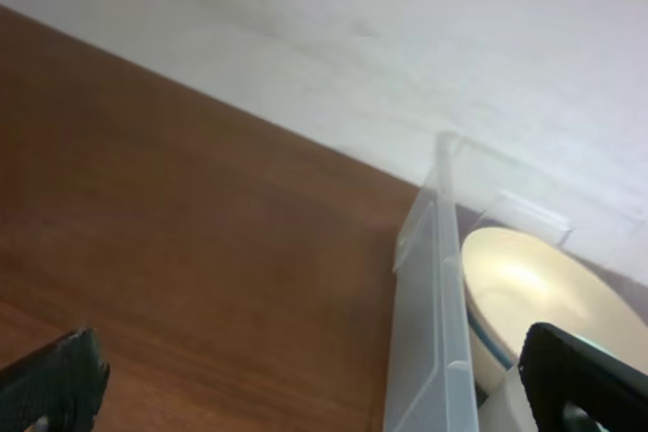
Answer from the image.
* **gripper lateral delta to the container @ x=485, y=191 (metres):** 0.187 to the right
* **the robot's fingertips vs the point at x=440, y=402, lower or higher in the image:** higher
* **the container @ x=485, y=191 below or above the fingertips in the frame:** above
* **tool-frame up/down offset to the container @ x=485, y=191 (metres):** 0.139 down
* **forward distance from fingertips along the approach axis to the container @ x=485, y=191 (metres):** 0.369
